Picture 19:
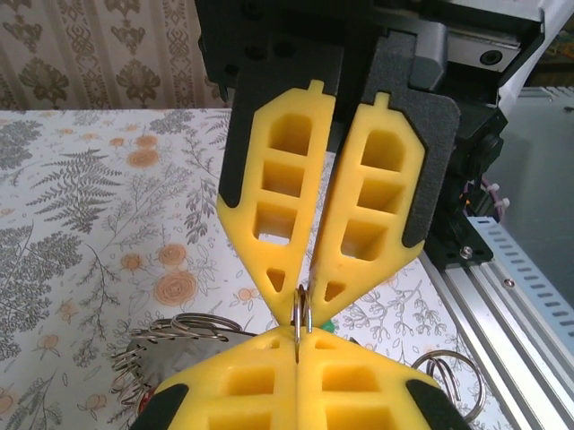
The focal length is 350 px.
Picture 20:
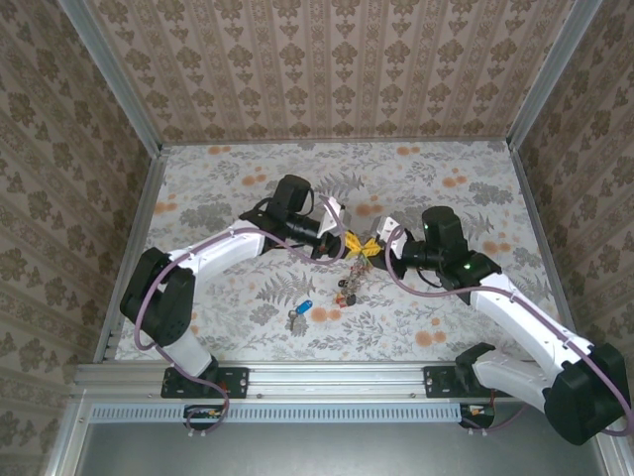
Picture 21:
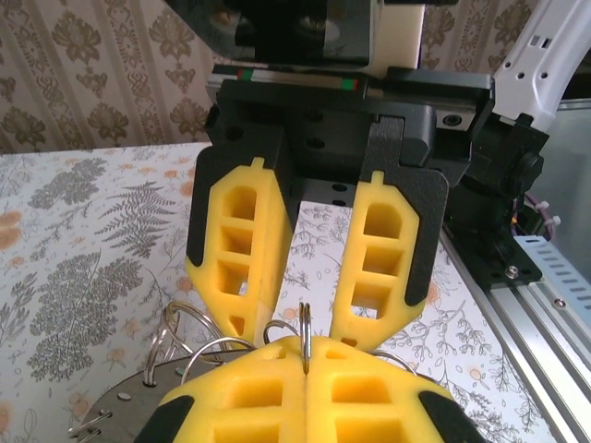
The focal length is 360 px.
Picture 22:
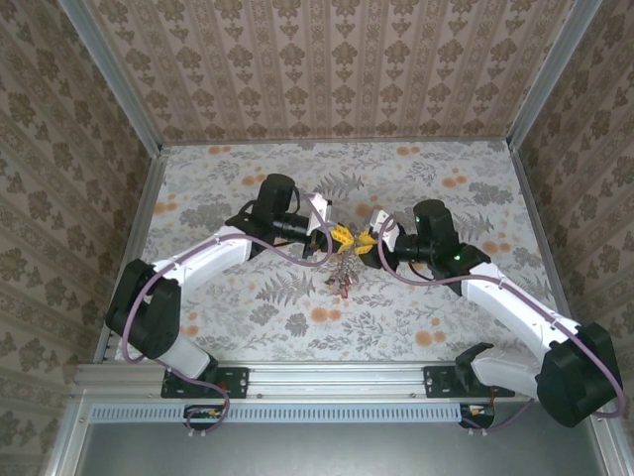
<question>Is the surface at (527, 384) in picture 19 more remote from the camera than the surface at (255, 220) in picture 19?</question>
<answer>yep</answer>
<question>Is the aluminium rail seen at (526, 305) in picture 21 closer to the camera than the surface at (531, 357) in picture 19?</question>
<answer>nope</answer>
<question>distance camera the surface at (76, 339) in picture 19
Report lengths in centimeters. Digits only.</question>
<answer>28.4</answer>
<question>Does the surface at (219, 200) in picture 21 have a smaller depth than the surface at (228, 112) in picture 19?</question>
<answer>yep</answer>
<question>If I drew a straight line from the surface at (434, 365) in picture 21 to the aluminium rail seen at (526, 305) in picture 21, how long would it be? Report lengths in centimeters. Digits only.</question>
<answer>13.0</answer>
